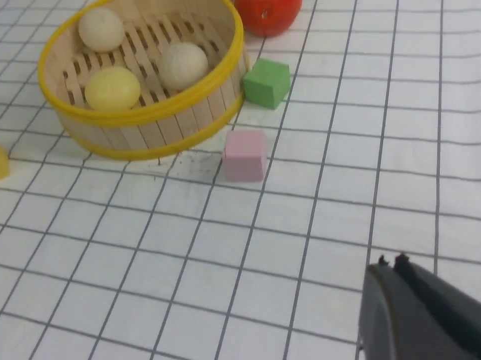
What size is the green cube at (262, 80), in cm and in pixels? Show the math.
True span ≈ 5.0 cm
Edges: (245, 75), (289, 90)
Apparent span = √((289 - 245)² + (90 - 75)²) = 46 px
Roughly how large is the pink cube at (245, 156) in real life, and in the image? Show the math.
True span ≈ 4.7 cm
Edges: (245, 130), (245, 181)
Apparent span = 181 - 130 = 51 px
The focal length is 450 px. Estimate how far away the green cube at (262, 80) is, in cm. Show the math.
Distance from the camera = focal length · true span / apparent span = 450 · 5.0 / 46 = 48.9 cm
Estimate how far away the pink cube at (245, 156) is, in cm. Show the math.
Distance from the camera = focal length · true span / apparent span = 450 · 4.7 / 51 = 41.5 cm
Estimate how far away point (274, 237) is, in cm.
39.0
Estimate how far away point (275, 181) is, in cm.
42.5
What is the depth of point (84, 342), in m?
0.364
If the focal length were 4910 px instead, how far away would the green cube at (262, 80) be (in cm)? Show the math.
Distance from the camera = focal length · true span / apparent span = 4910 · 5.0 / 46 = 533.7 cm
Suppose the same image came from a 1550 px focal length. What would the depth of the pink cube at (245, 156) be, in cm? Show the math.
Distance from the camera = focal length · true span / apparent span = 1550 · 4.7 / 51 = 142.8 cm
